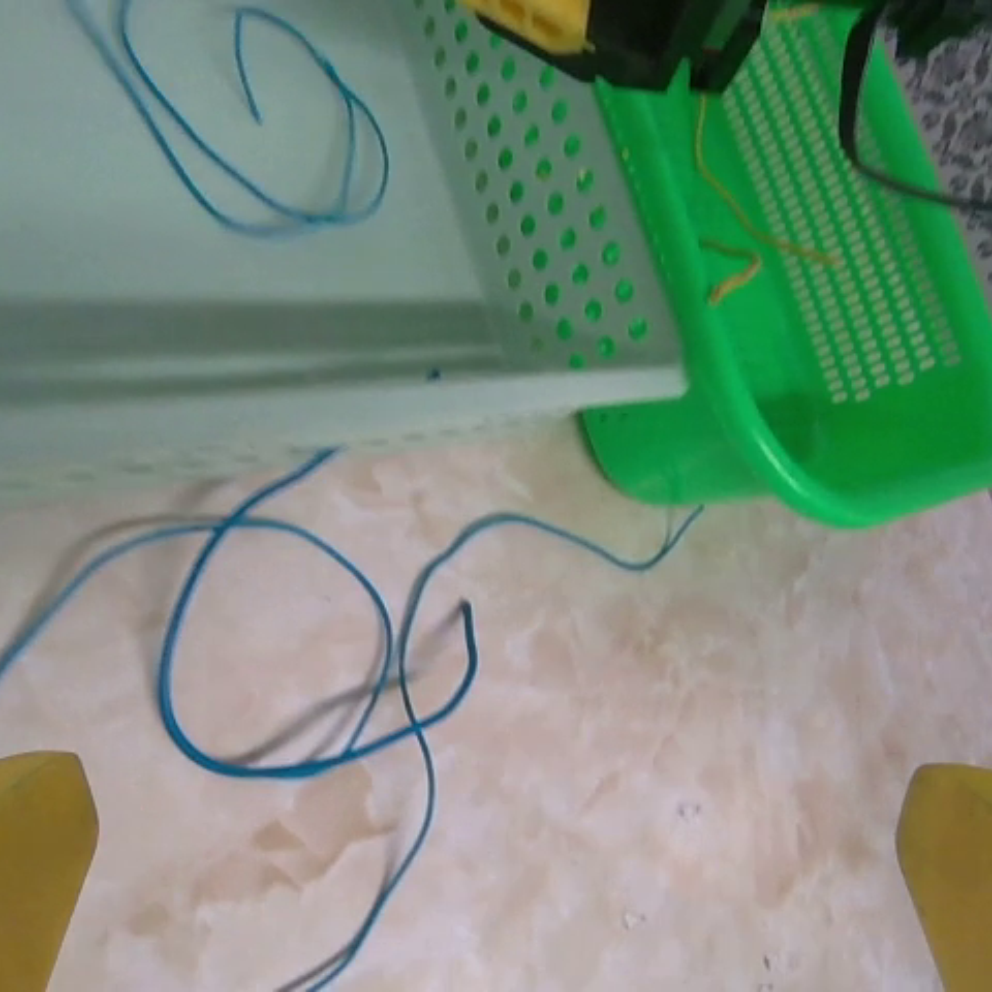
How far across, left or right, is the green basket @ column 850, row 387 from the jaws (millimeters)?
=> Right: 203mm
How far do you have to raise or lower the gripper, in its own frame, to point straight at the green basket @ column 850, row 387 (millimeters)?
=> Down: 73mm
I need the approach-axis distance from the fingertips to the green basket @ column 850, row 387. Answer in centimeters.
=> 37.9cm
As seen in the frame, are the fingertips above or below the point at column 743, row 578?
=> Below
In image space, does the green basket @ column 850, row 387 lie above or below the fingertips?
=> Above
